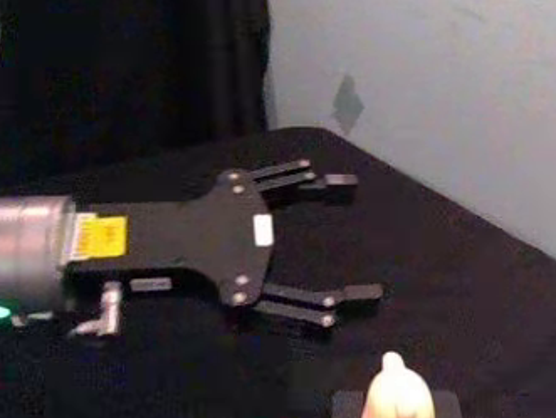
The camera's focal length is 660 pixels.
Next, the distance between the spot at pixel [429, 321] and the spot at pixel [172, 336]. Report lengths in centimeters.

18.2 centimeters

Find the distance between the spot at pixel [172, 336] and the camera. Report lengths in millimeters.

478 millimeters

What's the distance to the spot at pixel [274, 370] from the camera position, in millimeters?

438 millimeters

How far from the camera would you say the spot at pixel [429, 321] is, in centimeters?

46.8 centimeters

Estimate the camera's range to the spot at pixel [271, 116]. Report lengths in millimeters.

996 millimeters

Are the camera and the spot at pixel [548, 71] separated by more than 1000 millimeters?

no

